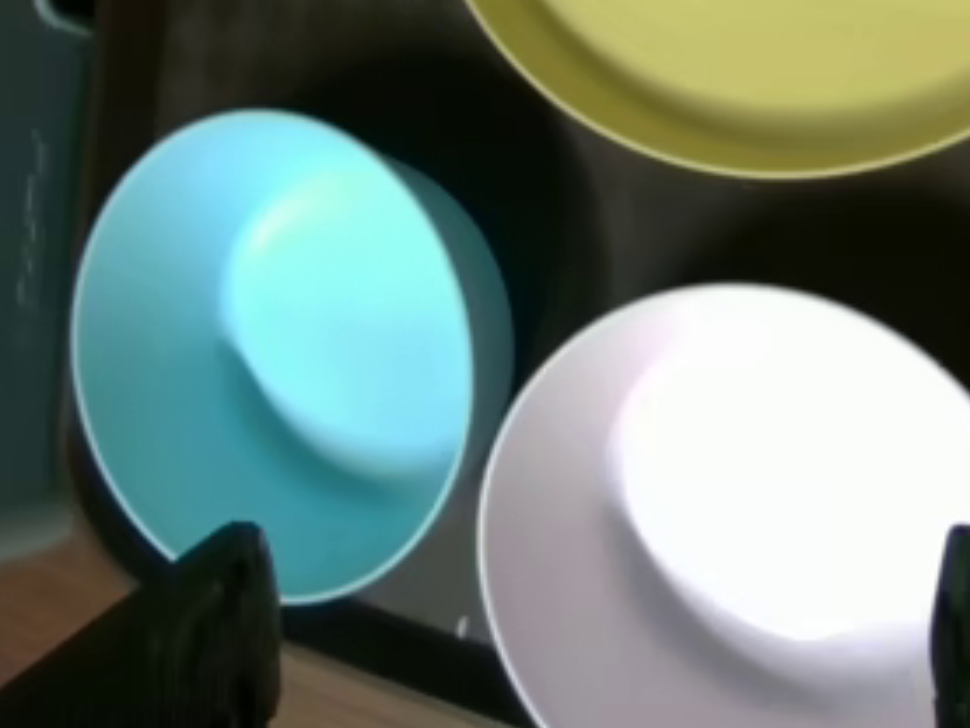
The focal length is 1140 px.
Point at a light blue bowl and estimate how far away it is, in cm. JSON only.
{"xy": [288, 295], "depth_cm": 32.7}
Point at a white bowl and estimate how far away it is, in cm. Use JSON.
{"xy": [747, 456], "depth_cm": 27.1}
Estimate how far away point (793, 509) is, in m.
0.269
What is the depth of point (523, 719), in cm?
29.9
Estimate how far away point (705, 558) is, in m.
0.279
